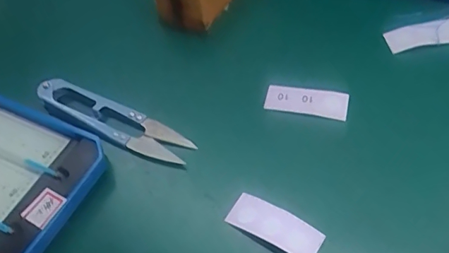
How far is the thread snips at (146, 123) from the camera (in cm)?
26.5
